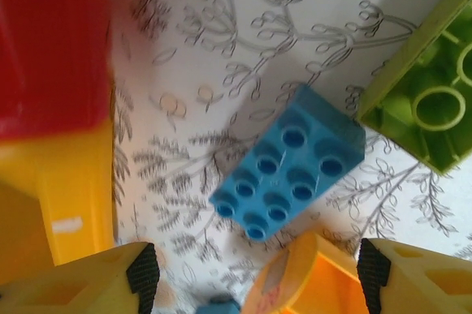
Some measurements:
Would the blue six-stud brick at pixel (288, 162) have a bigger row number than the orange brick at pixel (321, 296) in an image array where row 0 is the top? -> no
Swiping the large green brick at pixel (447, 97) toward the gripper: right or left, from the camera's view? -> left
Would a block dropped immediately to the image-left of the orange brick at pixel (321, 296) crowd the space between the orange brick at pixel (321, 296) and the large green brick at pixel (447, 97)? -> no
If pixels are streamed from the bottom row upward, does the large green brick at pixel (447, 97) arrive after the orange brick at pixel (321, 296)? -> yes
